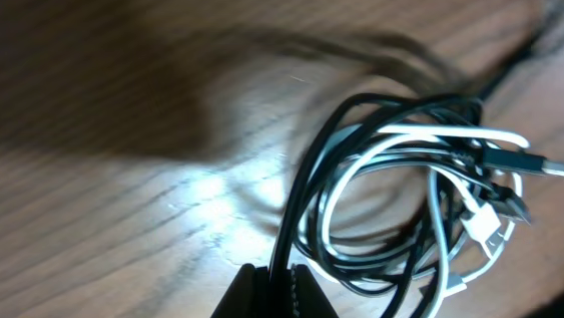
Estimate the distance from the camera to the surface at <543, 114>. (in cm) Leave out the unit.
Answer: 17.0
Is distance camera to the surface at <482, 200> smaller than 30 cm?
Answer: Yes.
Compute the norm of the vector from the surface at <261, 197> to the surface at <482, 200>. (in cm) Leave out the unit.
Answer: 10.5
Next, the distance between the surface at <302, 84> and the surface at <520, 41>. (in cm) Leave out the unit.
Answer: 10.6
Estimate how far the surface at <115, 52> lies from the surface at <543, 114> in the physical scene. (in cm) Leave out the unit.
Answer: 20.1
